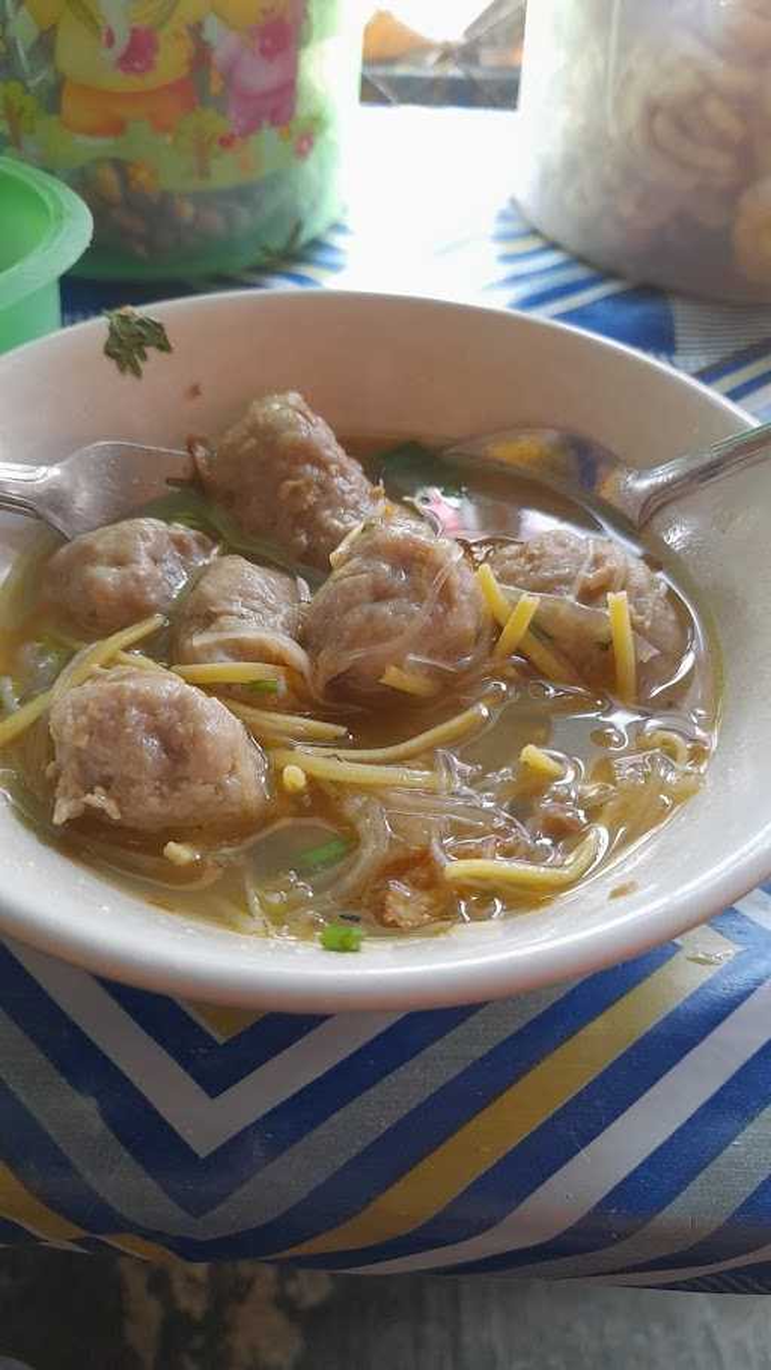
the yellow noodle at column 419, row 739 camera distance (centimeters) = 35
the beef meatball at column 154, row 758 to the yellow noodle at column 419, row 739 straight line (centimeters) = 5
real distance the point at column 181, row 798 to the point at column 92, row 1078 (centimeters) = 5
the beef meatball at column 154, row 758 depth (centimeters) = 32
the point at column 181, row 798 z distance from camera (centimeters) = 32
the point at column 163, row 1062 distance from lens (centimeters) = 30
the point at column 92, row 1078 depth from viewpoint (centimeters) = 30
